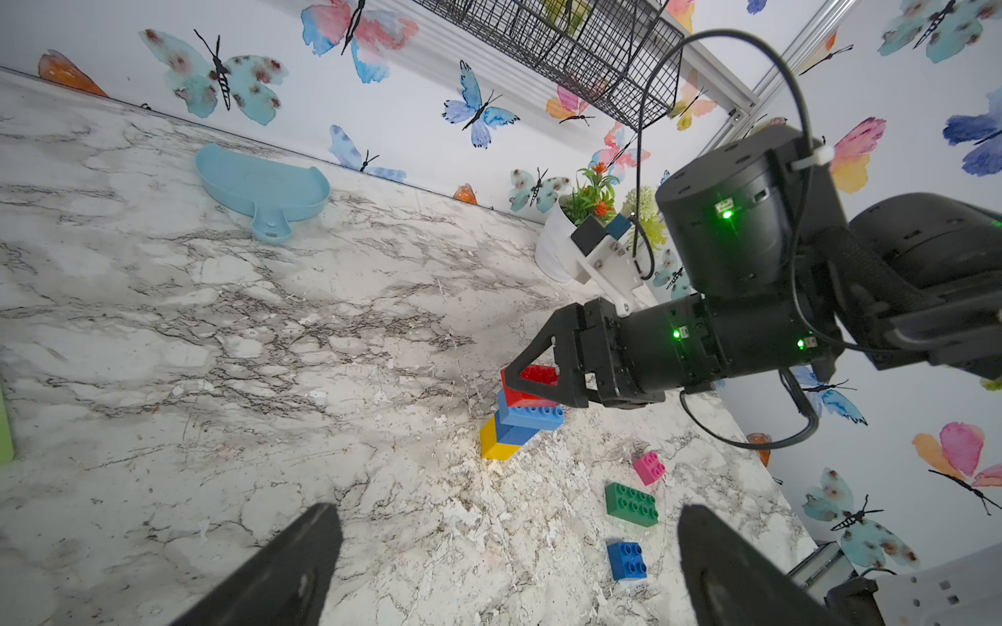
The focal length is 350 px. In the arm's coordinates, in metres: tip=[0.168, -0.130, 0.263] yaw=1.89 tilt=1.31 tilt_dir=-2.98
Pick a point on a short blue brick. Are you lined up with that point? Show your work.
Short blue brick: at (530, 418)
Going straight down, the gripper lands: below the picture
Offset right in the picture ≈ 0.102 m
Offset up in the picture ≈ 0.131 m
Picture right, in the arm's axes = (cos(yaw), sin(yaw)) = (cos(1.89), sin(1.89)) = (-0.314, 0.949)
Picture up, in the arm's axes = (-sin(yaw), cos(yaw)) = (-0.949, -0.314)
Move = offset right × picture right + offset up × picture up = 0.102 × (-0.314, 0.949) + 0.131 × (-0.949, -0.314) = (-0.156, 0.056) m
New position = tip + move = (0.168, -0.130) + (-0.156, 0.056) = (0.012, -0.074) m
Distance to move = √((-0.156)² + 0.056²) = 0.166 m
Lined up (within 0.02 m)? 0.166 ≥ 0.02, so no
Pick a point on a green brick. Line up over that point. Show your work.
Green brick: at (628, 503)
Going straight down, the gripper lands: below the picture
Offset right in the picture ≈ 0.295 m
Offset up in the picture ≈ 0.125 m
Picture right, in the arm's axes = (cos(yaw), sin(yaw)) = (cos(1.89), sin(1.89)) = (-0.314, 0.949)
Picture up, in the arm's axes = (-sin(yaw), cos(yaw)) = (-0.949, -0.314)
Move = offset right × picture right + offset up × picture up = 0.295 × (-0.314, 0.949) + 0.125 × (-0.949, -0.314) = (-0.211, 0.241) m
New position = tip + move = (0.168, -0.130) + (-0.211, 0.241) = (-0.043, 0.111) m
Distance to move = √((-0.211)² + 0.241²) = 0.320 m
Lined up before the move (within 0.02 m)? 0.320 ≥ 0.02, so no
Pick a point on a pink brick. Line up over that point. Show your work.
Pink brick: at (648, 468)
Going straight down, the gripper lands: below the picture
Offset right in the picture ≈ 0.344 m
Offset up in the picture ≈ 0.174 m
Picture right, in the arm's axes = (cos(yaw), sin(yaw)) = (cos(1.89), sin(1.89)) = (-0.314, 0.949)
Picture up, in the arm's axes = (-sin(yaw), cos(yaw)) = (-0.949, -0.314)
Move = offset right × picture right + offset up × picture up = 0.344 × (-0.314, 0.949) + 0.174 × (-0.949, -0.314) = (-0.273, 0.272) m
New position = tip + move = (0.168, -0.130) + (-0.273, 0.272) = (-0.105, 0.142) m
Distance to move = √((-0.273)² + 0.272²) = 0.385 m
Lined up before the move (within 0.02 m)? 0.385 ≥ 0.02, so no
